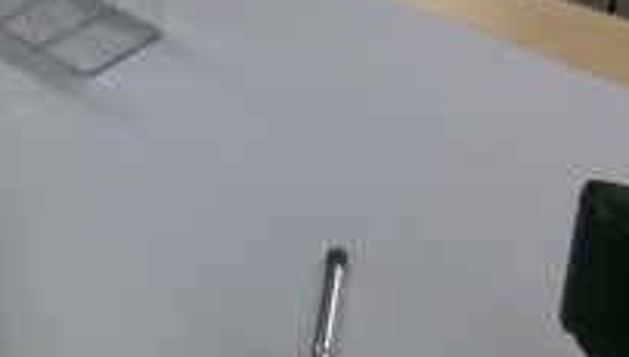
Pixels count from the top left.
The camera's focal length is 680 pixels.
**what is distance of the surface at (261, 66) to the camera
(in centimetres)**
34.3 centimetres

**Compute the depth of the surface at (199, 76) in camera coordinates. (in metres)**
0.334 metres

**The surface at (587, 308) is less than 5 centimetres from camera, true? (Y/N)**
N

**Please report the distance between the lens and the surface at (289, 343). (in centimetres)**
22.7 centimetres

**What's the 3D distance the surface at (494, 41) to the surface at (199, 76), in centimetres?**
15.5 centimetres

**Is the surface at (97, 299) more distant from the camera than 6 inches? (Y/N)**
Y

